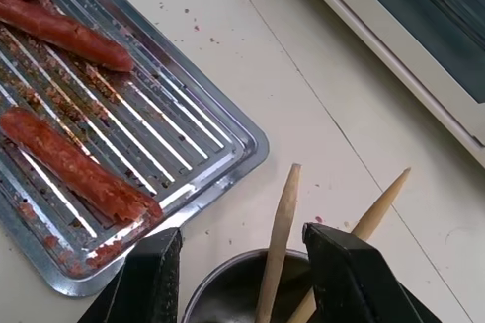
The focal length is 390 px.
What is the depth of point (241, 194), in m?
0.237
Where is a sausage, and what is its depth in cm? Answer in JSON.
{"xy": [59, 30], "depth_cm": 23.1}
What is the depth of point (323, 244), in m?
0.088
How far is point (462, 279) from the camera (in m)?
0.259
